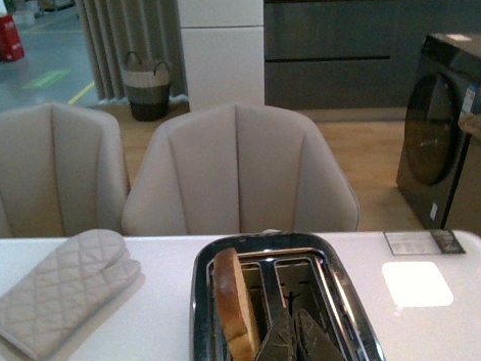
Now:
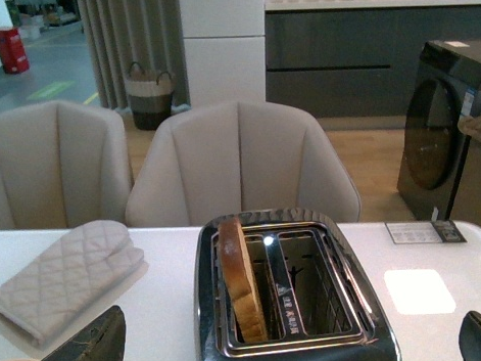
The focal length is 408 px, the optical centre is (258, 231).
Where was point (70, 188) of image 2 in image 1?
[66, 192]
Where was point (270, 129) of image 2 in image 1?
[268, 133]
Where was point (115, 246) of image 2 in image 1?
[112, 258]
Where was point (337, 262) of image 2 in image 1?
[334, 292]
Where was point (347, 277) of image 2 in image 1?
[344, 311]
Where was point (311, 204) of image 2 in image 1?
[309, 208]
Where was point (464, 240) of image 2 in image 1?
[463, 252]
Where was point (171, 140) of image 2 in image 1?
[167, 145]
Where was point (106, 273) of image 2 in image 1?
[102, 287]
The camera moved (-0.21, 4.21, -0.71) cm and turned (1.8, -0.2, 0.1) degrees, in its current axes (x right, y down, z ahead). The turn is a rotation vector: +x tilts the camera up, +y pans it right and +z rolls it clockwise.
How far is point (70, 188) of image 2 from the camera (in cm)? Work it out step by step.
Match in image 1: (66, 192)
Lens distortion: small
Without the rotation = (66, 192) rotated by (-1.8, 0.2, -0.1) degrees = (68, 205)
Shift in y = 205 − 188 = 17 px
Pixels from centre = 205 − 231 = -26 px
Depth = (focal length × move down − pixels from centre × move ahead) / shift = (408 × 4.21 − (-26) × (-0.71)) / 17 = (1717.68 − 18.46) / 17 = 1699.22 / 17 = 100.0 cm
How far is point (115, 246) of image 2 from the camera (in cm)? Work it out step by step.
Match in image 1: (112, 258)
Lens distortion: small
Without the rotation = (112, 258) rotated by (-1.8, 0.2, -0.1) degrees = (113, 271)
Shift in y = 271 − 246 = 25 px
Pixels from centre = 271 − 231 = 40 px
Depth = (focal length × move down − pixels from centre × move ahead) / shift = (408 × 4.21 − 40 × (-0.71)) / 25 = (1717.68 − (-28.4)) / 25 = 1746.08 / 25 = 69.8 cm
